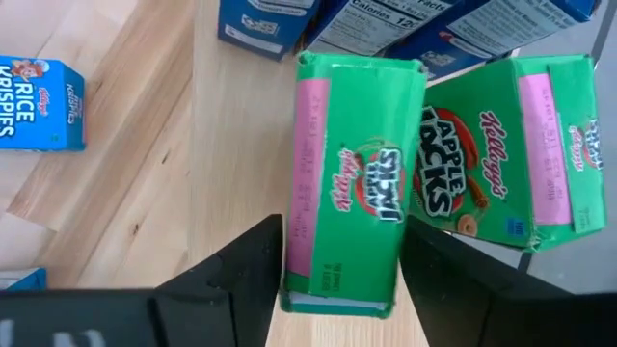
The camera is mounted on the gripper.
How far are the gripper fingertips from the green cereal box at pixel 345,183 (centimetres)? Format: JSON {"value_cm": 2.7}
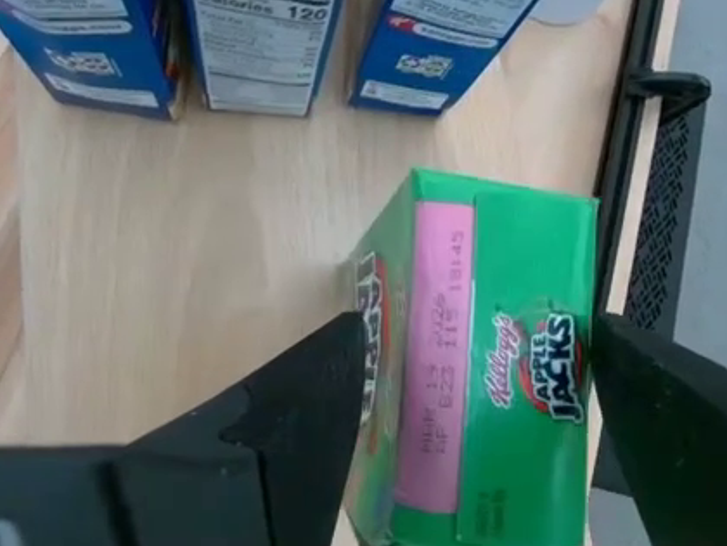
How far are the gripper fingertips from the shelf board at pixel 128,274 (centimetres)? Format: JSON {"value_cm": 14.8}
